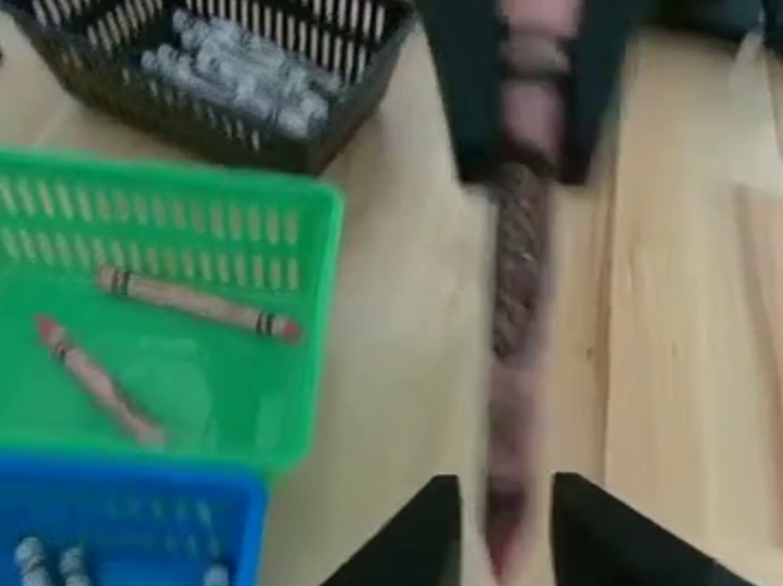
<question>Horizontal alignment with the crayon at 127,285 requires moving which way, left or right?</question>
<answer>left</answer>
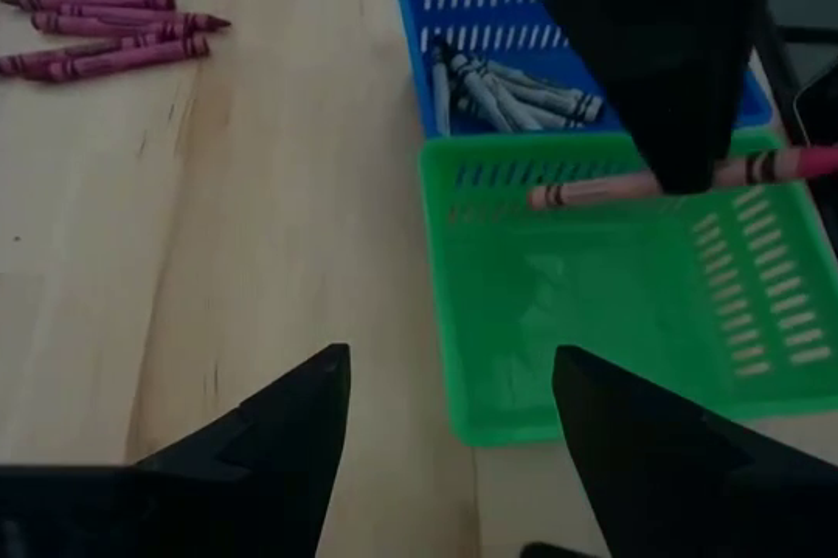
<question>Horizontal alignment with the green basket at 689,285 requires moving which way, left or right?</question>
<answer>right</answer>
